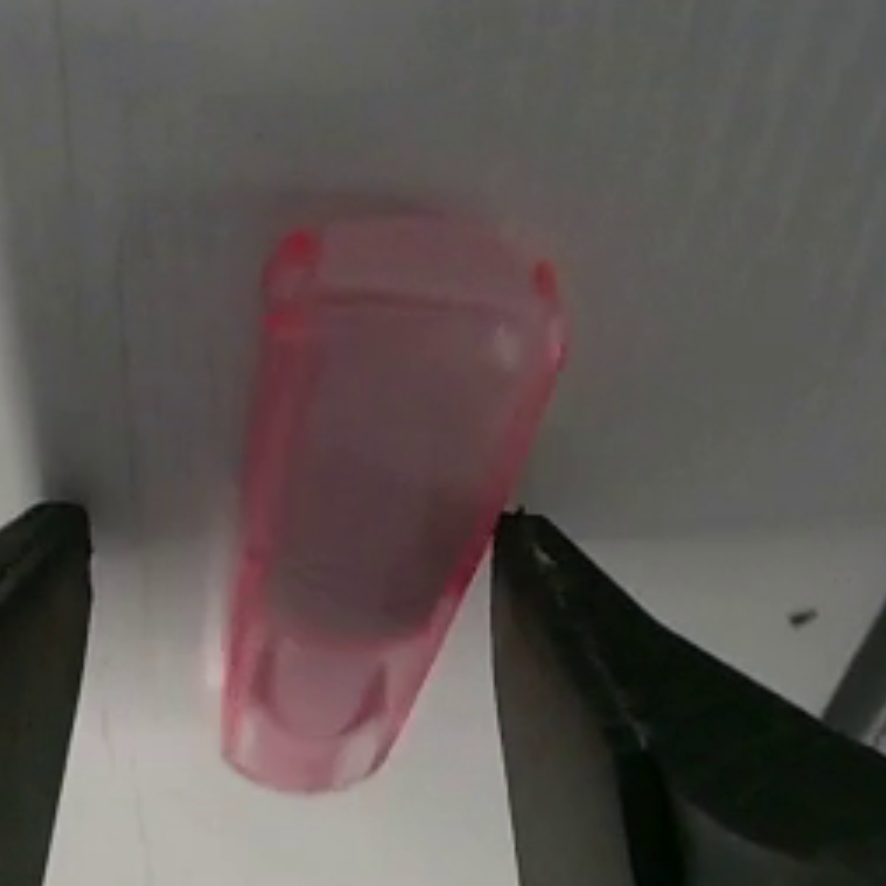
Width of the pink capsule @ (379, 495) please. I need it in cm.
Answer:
about 2.6 cm
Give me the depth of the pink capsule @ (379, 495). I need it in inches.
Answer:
about 5.4 in
